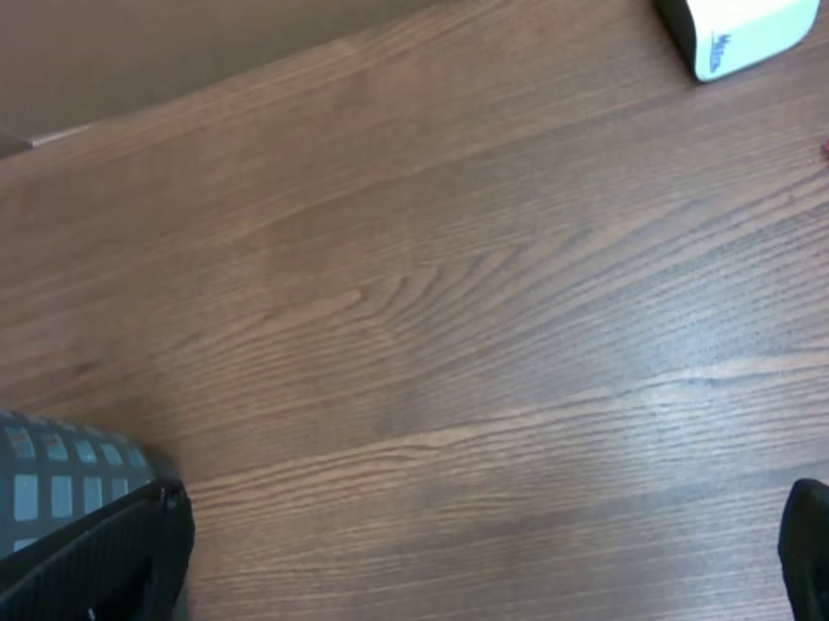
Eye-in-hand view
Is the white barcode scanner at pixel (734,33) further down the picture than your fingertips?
no
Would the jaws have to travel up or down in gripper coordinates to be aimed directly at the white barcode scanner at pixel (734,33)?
up
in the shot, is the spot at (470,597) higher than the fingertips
no
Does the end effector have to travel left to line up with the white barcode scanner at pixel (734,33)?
no
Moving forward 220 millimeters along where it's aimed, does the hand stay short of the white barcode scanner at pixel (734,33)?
yes
